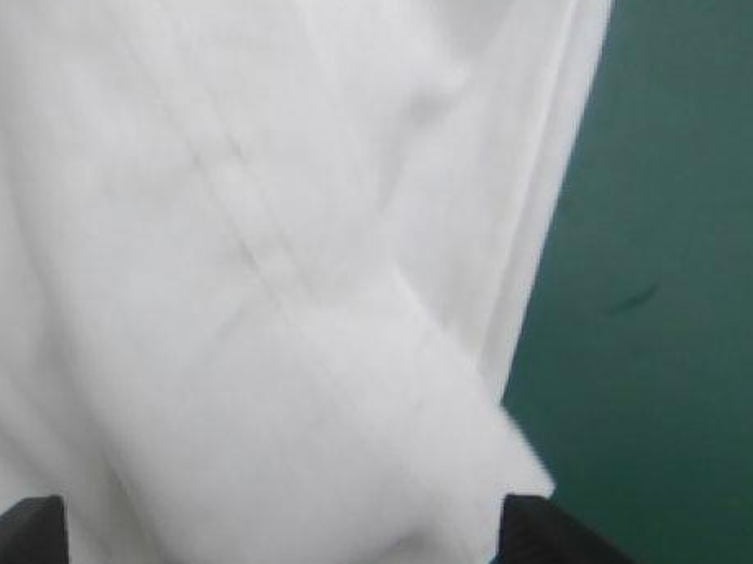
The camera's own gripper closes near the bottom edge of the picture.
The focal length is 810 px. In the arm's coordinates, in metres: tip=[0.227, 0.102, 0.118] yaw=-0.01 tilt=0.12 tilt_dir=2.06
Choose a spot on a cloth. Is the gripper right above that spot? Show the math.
Cloth: pixel (173, 259)
Going straight down, the gripper lands at: (278, 535)
Gap right in the picture ≈ -0.016 m
Gap up in the picture ≈ 0.044 m
Picture right, in the arm's axes = (cos(yaw), sin(yaw)) = (cos(-0.01), sin(-0.01)) = (1.000, -0.010)
Picture up, in the arm's axes = (-sin(yaw), cos(yaw)) = (0.010, 1.000)
Move = gap right × picture right + gap up × picture up = -0.016 × (1.000, -0.010) + 0.044 × (0.010, 1.000) = (-0.016, 0.044) m
Goal = tip + move = (0.227, 0.102) + (-0.016, 0.044) = (0.211, 0.146) m
Distance to move = √((-0.016)² + 0.044²) = 0.047 m
Lined up (within 0.02 m)? 0.047 ≥ 0.02, so no
